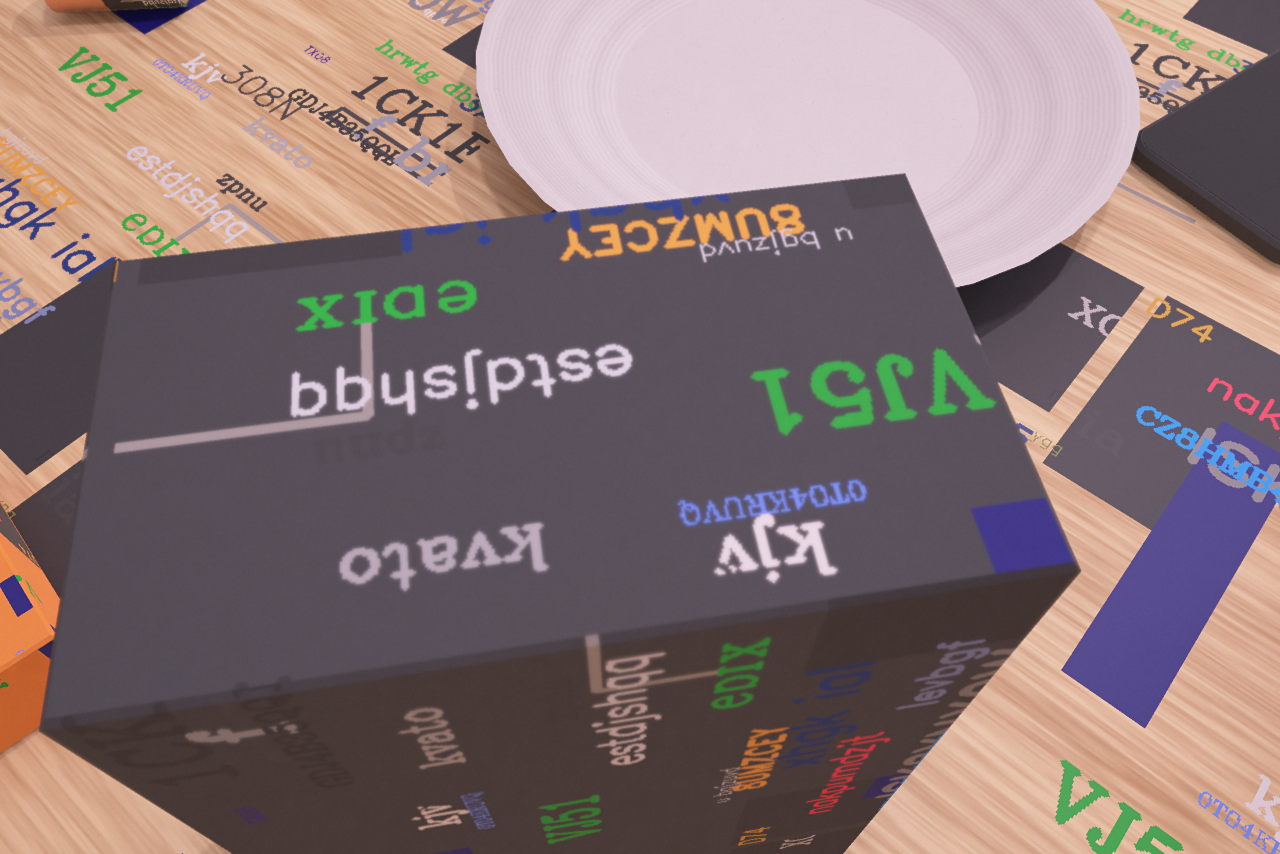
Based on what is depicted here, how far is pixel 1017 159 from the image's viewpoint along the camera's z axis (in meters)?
0.35

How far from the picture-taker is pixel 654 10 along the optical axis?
0.41m

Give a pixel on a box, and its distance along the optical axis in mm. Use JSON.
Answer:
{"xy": [547, 531], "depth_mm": 104}

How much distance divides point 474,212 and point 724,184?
87mm

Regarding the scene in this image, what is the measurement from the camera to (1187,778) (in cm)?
24.8

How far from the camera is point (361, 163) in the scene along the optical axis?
0.36m

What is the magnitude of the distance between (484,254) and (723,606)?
5.4 centimetres

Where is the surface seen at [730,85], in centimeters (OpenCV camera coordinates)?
(3.4, -12.9, 38.5)

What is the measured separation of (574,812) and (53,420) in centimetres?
23.2

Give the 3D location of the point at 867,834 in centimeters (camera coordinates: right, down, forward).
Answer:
(5.4, 9.6, 24.0)

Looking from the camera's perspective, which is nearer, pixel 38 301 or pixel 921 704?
pixel 921 704

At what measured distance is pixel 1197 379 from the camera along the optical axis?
0.32 m

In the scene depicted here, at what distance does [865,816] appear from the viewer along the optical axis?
0.19m

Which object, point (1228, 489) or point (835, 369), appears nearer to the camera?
point (835, 369)

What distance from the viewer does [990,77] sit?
385mm

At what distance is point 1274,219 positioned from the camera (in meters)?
0.34

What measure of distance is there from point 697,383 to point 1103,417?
23.4 centimetres

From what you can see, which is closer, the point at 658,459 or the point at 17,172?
the point at 658,459
